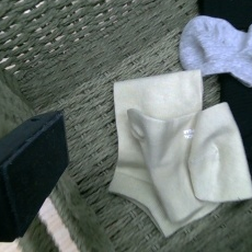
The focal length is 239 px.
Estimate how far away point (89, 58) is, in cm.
23.3
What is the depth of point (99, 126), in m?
0.22
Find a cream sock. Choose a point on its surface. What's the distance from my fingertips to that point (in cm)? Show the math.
Where the fingertips would meet: pixel (182, 124), depth ≈ 11.2 cm
Cream sock: pixel (175, 153), depth ≈ 19.0 cm
Ahead = object depth - fingertip depth = 19.0 - 11.2 = 7.8 cm
Right of the fingertips ≈ 0.2 cm
Down from the fingertips ≈ 2.5 cm
Straight-line distance = √(ahead² + right² + down²) = √(7.8² + 0.2² + 2.5²) = 8.2 cm
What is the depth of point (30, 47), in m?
0.20
